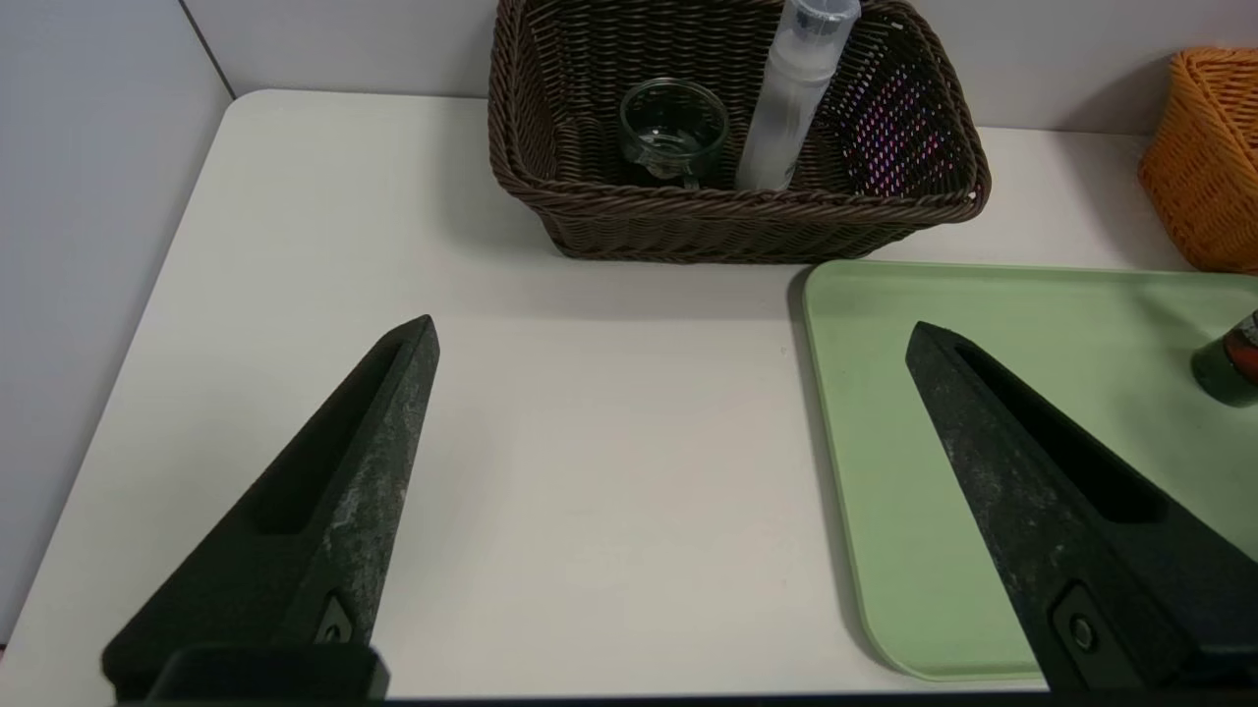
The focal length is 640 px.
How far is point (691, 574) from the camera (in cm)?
34.6
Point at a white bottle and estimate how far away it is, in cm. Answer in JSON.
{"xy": [814, 27], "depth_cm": 33.7}
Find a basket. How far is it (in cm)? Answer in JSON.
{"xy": [892, 178], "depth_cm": 45.0}
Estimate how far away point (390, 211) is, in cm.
45.3
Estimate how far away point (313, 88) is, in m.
0.505
